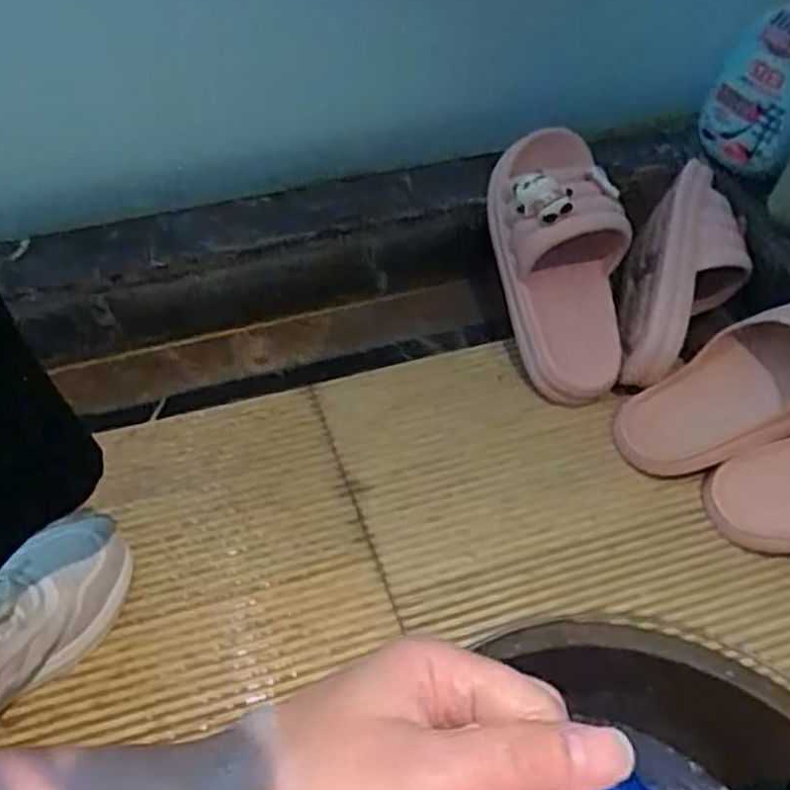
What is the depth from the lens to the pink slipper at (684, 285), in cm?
71.4
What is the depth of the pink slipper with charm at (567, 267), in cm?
69.0
